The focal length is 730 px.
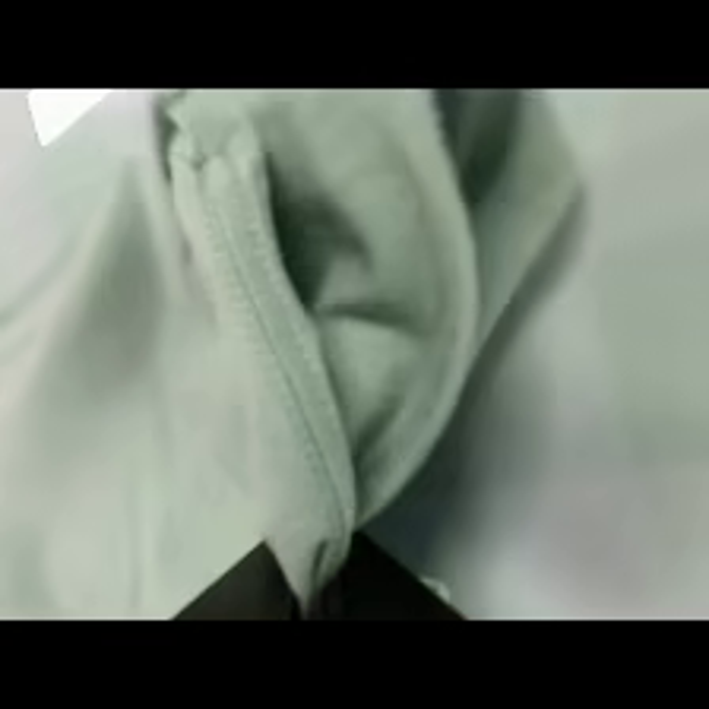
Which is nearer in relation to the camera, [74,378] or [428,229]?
[428,229]

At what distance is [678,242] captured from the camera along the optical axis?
0.14 m

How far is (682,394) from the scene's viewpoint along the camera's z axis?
14.4cm

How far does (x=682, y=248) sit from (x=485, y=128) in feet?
0.14

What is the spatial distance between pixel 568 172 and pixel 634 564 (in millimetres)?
83

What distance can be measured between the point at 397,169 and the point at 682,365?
0.07m

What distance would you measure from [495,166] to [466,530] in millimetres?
81

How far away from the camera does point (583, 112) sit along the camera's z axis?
0.14 m

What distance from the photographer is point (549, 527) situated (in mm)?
162

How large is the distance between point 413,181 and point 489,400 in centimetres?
5.0

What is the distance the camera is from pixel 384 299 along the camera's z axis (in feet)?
0.52

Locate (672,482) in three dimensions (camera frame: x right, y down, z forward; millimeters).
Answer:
(74, 18, 148)

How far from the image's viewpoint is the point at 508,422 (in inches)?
6.29

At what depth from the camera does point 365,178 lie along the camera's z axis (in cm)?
15.6

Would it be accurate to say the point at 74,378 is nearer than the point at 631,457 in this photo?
No

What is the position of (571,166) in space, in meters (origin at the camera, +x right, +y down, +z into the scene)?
(0.052, -0.045, 0.143)

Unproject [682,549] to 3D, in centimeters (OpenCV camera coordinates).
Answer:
(7.5, 3.1, 14.7)

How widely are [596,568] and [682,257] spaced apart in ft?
0.22

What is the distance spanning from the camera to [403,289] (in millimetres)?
157

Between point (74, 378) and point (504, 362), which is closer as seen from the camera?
point (504, 362)

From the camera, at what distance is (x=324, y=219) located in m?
0.16
